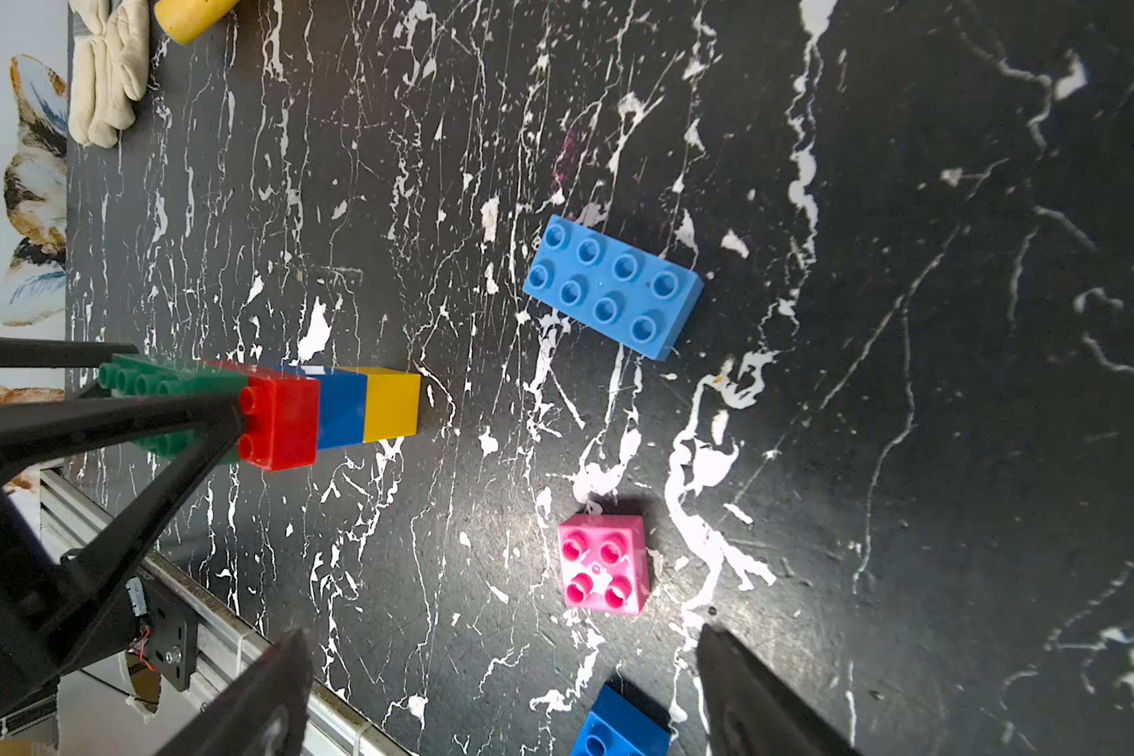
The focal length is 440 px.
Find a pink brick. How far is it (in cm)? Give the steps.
Position in the image: (602, 564)
Endpoints: (561, 568), (646, 561)
Span in the image = sqrt((646 - 561)**2 + (568 - 561)**2) = 85 px
Real span ~ 3.4 cm
Depth = focal length * real span / span in the image = 440 * 3.4 / 85 = 17.6 cm
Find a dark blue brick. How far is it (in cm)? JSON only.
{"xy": [617, 745], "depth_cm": 17.7}
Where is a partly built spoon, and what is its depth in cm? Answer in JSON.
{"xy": [331, 409], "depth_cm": 19.4}
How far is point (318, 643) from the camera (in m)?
0.30
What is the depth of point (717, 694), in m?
0.09
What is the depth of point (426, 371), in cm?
24.4
